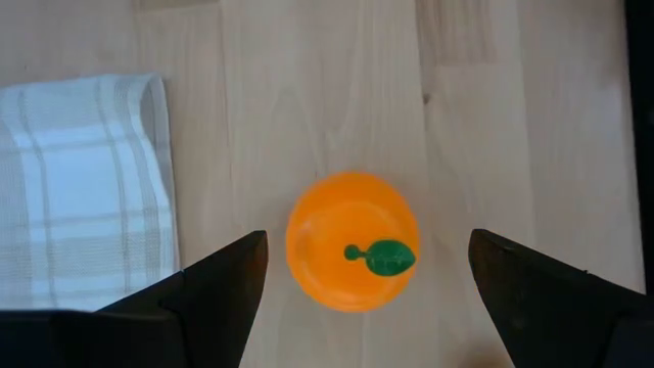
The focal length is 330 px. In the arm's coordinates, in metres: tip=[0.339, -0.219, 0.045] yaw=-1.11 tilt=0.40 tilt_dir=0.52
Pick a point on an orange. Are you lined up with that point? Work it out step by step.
Orange: pixel (352, 240)
Spot straight below the gripper: (360, 245)
Error right in the picture ≈ -0.004 m
Error up in the picture ≈ 0.002 m
Picture right, in the arm's axes = (cos(yaw), sin(yaw)) = (cos(-1.11), sin(-1.11)) = (0.445, -0.896)
Picture up, in the arm's axes = (-sin(yaw), cos(yaw)) = (0.896, 0.445)
Move = error right × picture right + error up × picture up = -0.004 × (0.445, -0.896) + 0.002 × (0.896, 0.445) = (0.000, 0.004) m
New position = tip + move = (0.339, -0.219) + (0.000, 0.004) = (0.339, -0.215) m
Distance to move = √(0.000² + 0.004²) = 0.004 m
Lined up (within 0.02 m)? 0.004 < 0.02, so yes
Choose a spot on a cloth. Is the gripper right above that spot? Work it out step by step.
Cloth: pixel (83, 189)
Spot straight below the gripper: (360, 245)
Error right in the picture ≈ -0.127 m
Error up in the picture ≈ 0.021 m
Picture right, in the arm's axes = (cos(yaw), sin(yaw)) = (cos(-1.11), sin(-1.11)) = (0.445, -0.896)
Picture up, in the arm's axes = (-sin(yaw), cos(yaw)) = (0.896, 0.445)
Move = error right × picture right + error up × picture up = -0.127 × (0.445, -0.896) + 0.021 × (0.896, 0.445) = (-0.038, 0.123) m
New position = tip + move = (0.339, -0.219) + (-0.038, 0.123) = (0.301, -0.096) m
Distance to move = √((-0.038)² + 0.123²) = 0.129 m
Lined up (within 0.02 m)? 0.129 ≥ 0.02, so no
